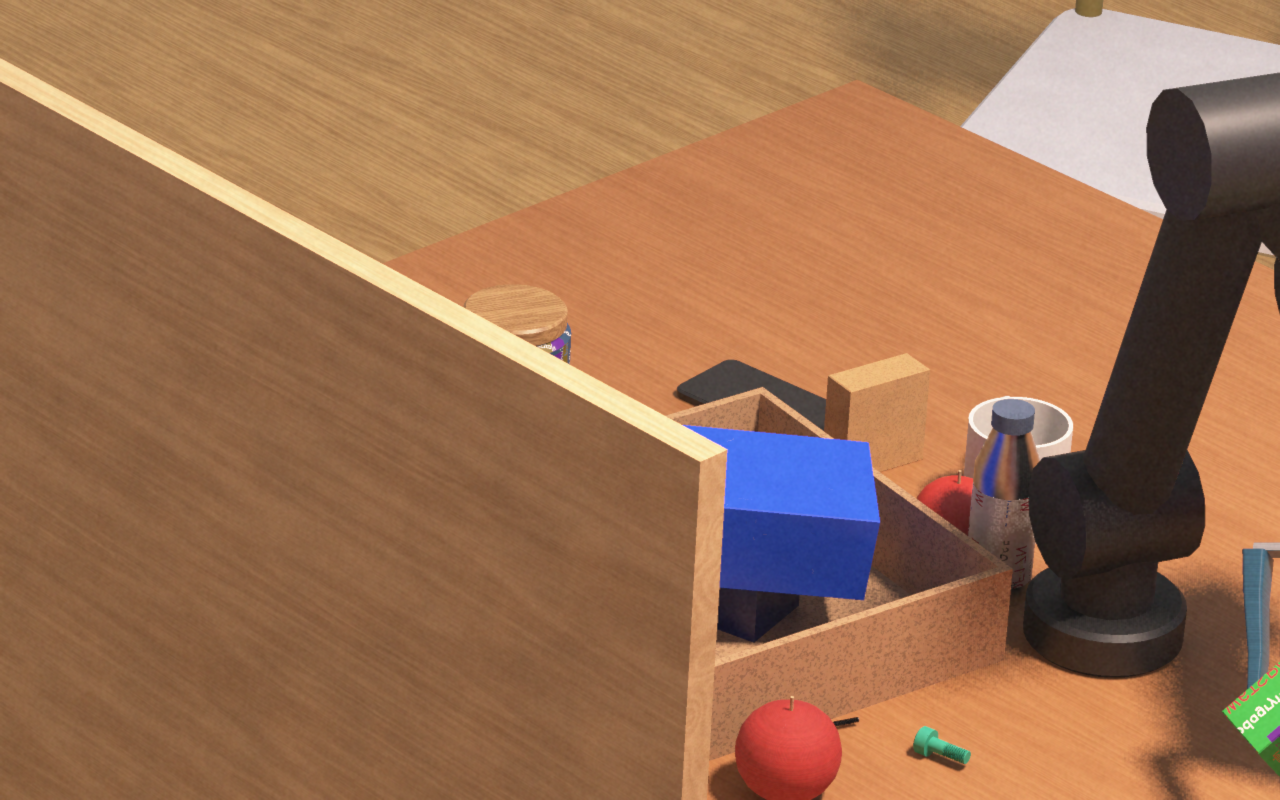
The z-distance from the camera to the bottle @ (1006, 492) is 3.23 m.
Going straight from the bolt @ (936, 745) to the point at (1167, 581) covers 0.26 m.
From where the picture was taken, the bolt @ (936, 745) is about 3.09 m away.
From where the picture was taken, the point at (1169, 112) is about 2.93 m away.
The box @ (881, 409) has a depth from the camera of 3.41 m.
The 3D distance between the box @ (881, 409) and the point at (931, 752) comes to 0.38 m.
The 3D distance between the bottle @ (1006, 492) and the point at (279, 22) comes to 2.64 m.
